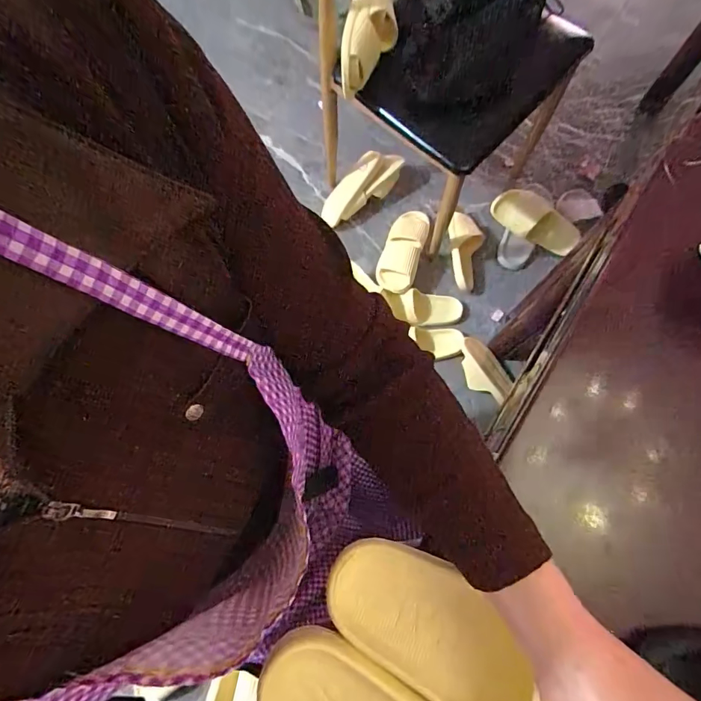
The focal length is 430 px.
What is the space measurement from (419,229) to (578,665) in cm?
114.9

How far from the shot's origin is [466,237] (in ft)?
3.957

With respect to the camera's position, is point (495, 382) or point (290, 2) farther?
point (290, 2)

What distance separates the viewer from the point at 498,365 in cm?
113.0

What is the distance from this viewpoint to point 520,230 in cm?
119.7

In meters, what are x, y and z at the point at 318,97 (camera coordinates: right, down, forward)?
(-0.111, -0.883, 1.489)

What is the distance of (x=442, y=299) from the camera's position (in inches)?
47.72

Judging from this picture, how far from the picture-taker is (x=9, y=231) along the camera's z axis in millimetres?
127

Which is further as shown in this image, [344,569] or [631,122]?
[631,122]

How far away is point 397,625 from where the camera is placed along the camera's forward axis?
0.319 meters

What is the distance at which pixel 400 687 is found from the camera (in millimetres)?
304

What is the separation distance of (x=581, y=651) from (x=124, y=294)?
27.6cm

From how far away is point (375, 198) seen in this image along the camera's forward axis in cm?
129.0

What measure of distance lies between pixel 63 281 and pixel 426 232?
3.877ft

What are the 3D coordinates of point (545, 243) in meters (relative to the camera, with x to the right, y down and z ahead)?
(0.542, -0.298, 1.187)

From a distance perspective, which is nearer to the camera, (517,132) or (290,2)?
(517,132)

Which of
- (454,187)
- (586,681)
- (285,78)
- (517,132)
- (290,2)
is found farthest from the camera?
(285,78)

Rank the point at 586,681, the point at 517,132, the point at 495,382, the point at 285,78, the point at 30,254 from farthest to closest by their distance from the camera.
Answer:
1. the point at 285,78
2. the point at 517,132
3. the point at 495,382
4. the point at 586,681
5. the point at 30,254

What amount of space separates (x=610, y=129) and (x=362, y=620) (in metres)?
1.581

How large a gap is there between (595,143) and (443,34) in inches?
29.20

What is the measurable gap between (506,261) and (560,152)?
0.377 meters

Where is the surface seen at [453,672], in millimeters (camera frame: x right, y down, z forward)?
(74, 231, 306)

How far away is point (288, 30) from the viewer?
1.468 metres
